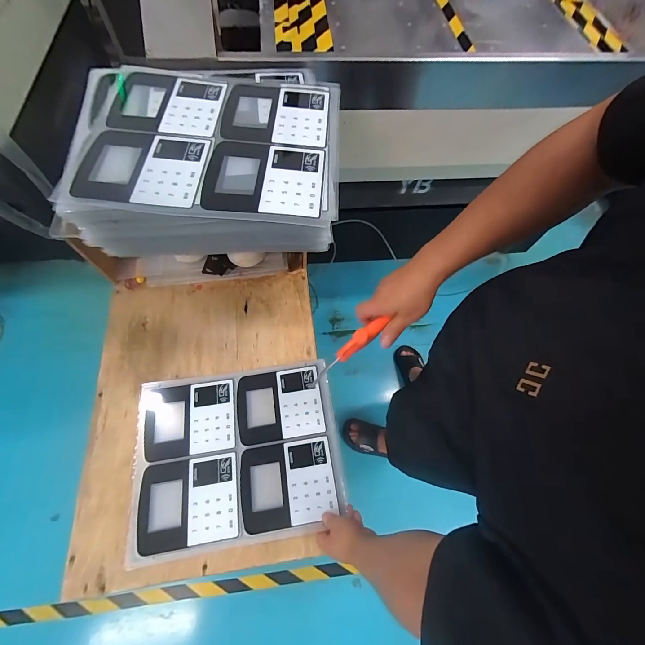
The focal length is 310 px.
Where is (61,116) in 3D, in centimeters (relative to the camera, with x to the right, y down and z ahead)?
(-90.8, -71.8, 107.1)

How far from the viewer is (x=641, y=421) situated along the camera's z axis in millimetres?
291

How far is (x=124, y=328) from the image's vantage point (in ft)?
2.416

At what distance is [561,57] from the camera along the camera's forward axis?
25.71 inches

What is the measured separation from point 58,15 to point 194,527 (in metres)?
1.758

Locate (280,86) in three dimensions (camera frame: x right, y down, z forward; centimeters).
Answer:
(-8.0, -44.3, 57.9)

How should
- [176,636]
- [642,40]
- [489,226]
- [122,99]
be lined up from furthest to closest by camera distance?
[176,636] → [642,40] → [122,99] → [489,226]

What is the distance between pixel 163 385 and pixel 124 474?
7.12 inches

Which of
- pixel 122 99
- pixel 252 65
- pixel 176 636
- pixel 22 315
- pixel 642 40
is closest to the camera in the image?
pixel 122 99

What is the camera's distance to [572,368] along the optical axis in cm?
33.7

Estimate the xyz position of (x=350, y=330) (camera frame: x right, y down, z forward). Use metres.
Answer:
(0.127, 0.035, 1.391)

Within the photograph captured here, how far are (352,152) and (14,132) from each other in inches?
39.88

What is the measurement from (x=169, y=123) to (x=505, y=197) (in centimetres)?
54.0

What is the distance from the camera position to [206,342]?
29.21 inches

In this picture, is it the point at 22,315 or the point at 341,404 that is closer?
the point at 341,404

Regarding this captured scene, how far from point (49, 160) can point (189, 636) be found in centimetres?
225.6

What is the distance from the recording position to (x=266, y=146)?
0.516m

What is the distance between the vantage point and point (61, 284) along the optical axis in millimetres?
1508

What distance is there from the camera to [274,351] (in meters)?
0.732

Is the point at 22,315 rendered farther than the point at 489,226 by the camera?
Yes

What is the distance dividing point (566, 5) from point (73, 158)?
137.8 centimetres

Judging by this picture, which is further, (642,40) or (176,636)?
(176,636)

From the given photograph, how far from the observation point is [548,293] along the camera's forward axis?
1.190ft
